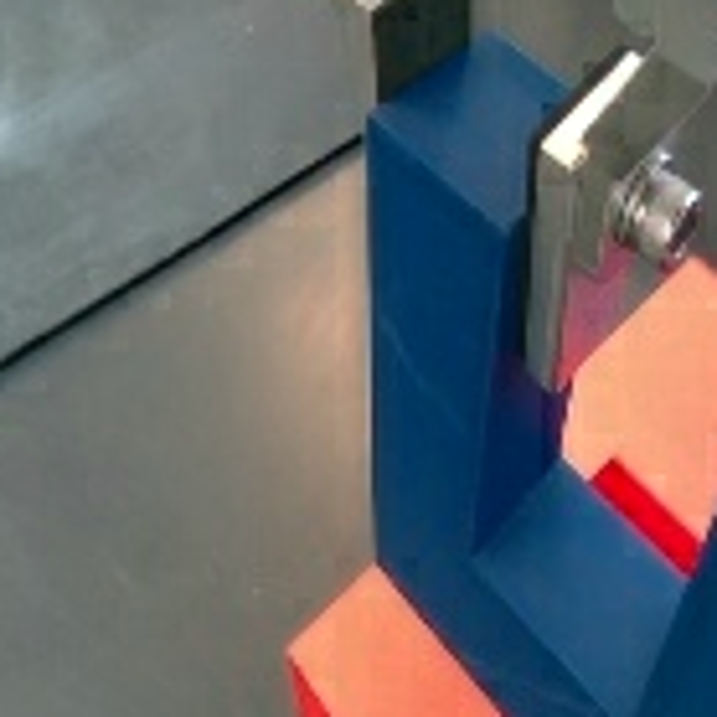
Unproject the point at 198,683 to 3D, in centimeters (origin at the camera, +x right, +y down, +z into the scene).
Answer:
(-6.3, 9.7, 32.1)

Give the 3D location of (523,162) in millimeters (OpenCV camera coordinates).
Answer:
(26, -23, 126)

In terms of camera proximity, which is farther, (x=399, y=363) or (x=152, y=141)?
(x=152, y=141)

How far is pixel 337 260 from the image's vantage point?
1.494 ft

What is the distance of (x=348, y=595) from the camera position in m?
0.277

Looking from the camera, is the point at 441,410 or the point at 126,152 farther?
the point at 126,152

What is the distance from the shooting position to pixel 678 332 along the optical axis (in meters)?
0.336

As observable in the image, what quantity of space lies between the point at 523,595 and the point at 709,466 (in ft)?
0.553

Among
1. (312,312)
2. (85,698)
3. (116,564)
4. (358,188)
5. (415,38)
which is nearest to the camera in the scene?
(415,38)

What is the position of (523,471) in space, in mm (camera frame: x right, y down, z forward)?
(35, 18, 167)

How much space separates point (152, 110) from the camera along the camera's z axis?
459mm

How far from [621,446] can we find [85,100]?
310 millimetres

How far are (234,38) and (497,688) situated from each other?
37.6cm

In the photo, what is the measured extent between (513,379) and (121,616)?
0.246 meters

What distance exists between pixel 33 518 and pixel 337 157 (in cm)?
23.9

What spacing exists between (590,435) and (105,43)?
12.06 inches

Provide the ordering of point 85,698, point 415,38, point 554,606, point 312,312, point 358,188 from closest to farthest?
point 415,38
point 554,606
point 85,698
point 312,312
point 358,188

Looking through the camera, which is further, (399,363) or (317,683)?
(317,683)

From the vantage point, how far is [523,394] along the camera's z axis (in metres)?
0.150

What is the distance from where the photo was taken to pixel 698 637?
4.70 inches

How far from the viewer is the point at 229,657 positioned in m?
0.327

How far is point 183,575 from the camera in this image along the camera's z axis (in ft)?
1.148

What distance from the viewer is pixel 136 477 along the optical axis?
1.249ft
